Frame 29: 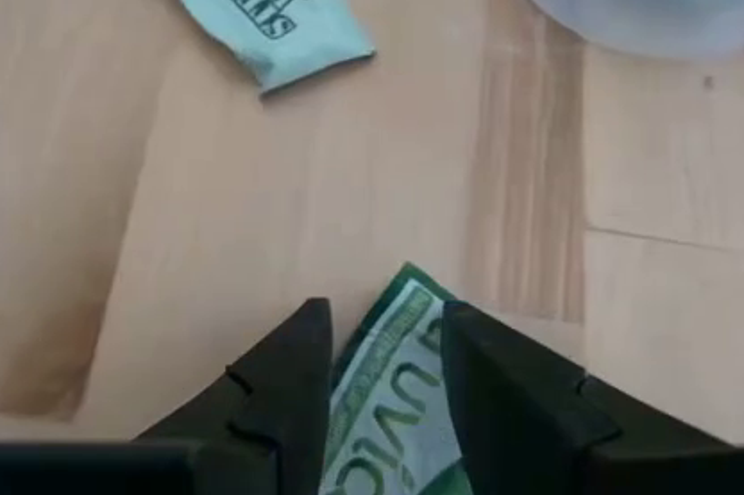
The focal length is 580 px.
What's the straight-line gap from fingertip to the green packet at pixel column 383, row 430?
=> 0.019m
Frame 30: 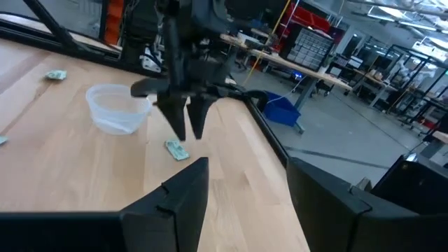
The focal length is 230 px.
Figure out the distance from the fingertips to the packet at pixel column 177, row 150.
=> 0.330m
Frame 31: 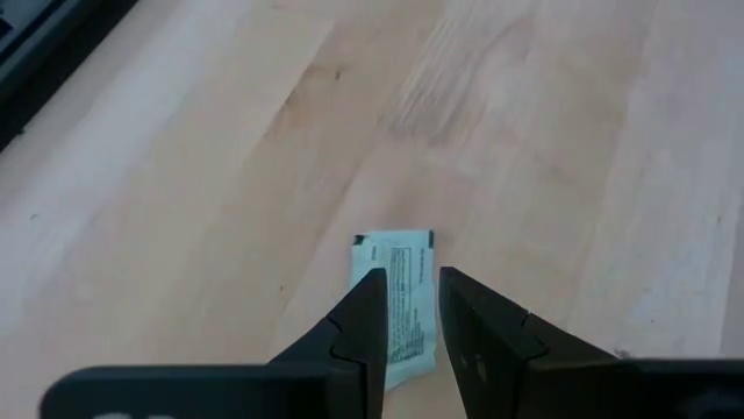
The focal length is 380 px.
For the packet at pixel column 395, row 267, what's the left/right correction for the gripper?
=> left 0.003m
